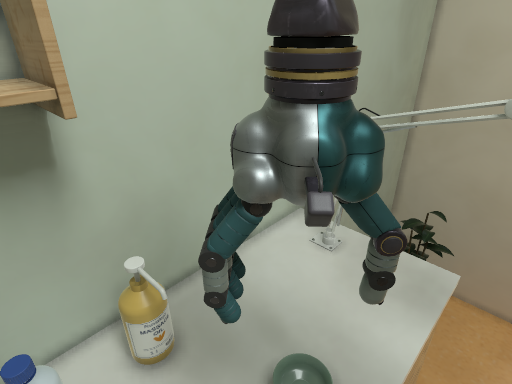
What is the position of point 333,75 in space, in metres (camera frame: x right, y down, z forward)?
(0.061, -0.092, 0.252)

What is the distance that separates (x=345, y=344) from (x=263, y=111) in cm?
60.1

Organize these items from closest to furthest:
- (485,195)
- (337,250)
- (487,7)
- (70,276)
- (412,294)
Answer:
1. (70,276)
2. (412,294)
3. (337,250)
4. (487,7)
5. (485,195)

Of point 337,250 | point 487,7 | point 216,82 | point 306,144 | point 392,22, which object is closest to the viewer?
point 306,144

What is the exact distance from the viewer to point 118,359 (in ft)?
2.19

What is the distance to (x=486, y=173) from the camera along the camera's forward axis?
165.4cm

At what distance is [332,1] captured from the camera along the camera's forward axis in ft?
0.77

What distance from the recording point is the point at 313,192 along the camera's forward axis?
219 millimetres

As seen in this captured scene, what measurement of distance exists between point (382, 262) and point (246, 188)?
7.49 inches

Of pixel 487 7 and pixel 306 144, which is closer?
pixel 306 144

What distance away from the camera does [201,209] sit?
84.4cm

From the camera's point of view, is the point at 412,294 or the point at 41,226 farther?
the point at 412,294

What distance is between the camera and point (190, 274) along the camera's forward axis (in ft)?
2.93

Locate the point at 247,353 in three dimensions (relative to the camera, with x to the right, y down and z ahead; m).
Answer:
(-0.018, 0.343, 0.677)

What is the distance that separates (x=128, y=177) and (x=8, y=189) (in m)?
0.20

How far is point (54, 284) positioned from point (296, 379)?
1.661 ft

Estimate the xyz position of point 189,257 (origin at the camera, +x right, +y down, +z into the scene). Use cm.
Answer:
(-18.1, 17.9, 86.8)

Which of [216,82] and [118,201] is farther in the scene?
[216,82]

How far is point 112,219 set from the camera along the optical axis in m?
0.67

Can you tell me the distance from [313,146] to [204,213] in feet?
2.08

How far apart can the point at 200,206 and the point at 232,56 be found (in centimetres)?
38.0

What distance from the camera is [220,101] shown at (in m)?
0.78

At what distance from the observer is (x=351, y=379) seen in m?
0.63
